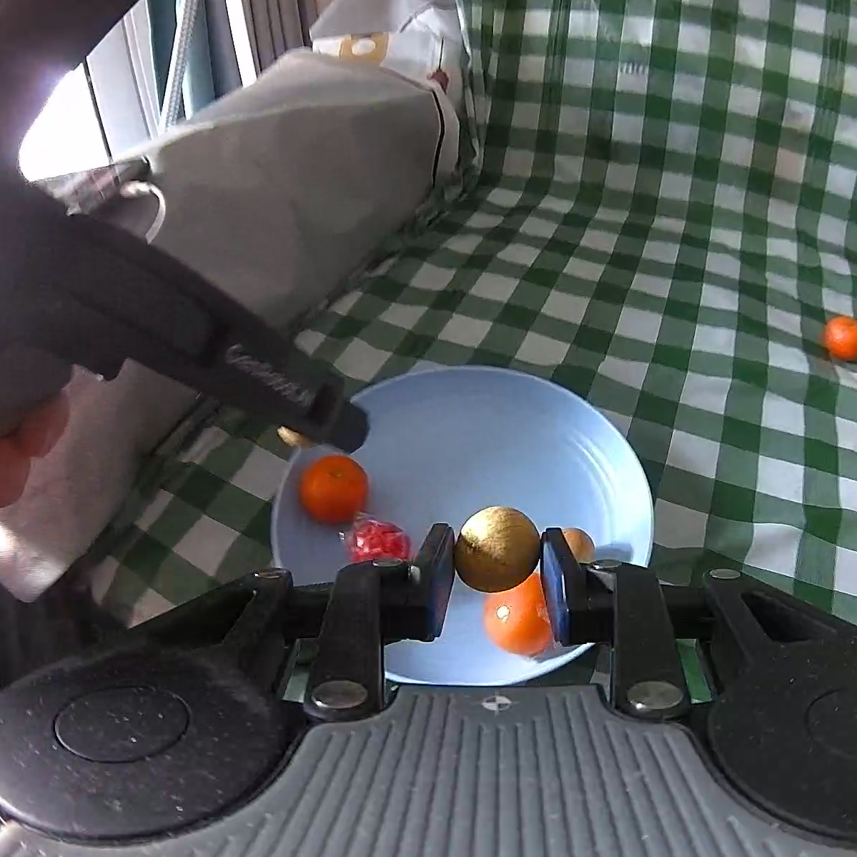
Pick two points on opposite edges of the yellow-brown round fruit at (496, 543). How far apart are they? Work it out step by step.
Actual size ≈ 2.1 cm
Opposite edges: (496, 507), (496, 592)
Apparent size = 592 − 507 = 85 px
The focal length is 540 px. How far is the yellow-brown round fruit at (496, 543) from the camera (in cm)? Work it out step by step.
Depth = focal length × actual size / apparent size = 540 × 2.1 / 85 = 13.3 cm
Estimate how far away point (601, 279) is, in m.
0.436
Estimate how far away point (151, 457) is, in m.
0.291
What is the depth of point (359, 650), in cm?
6.7
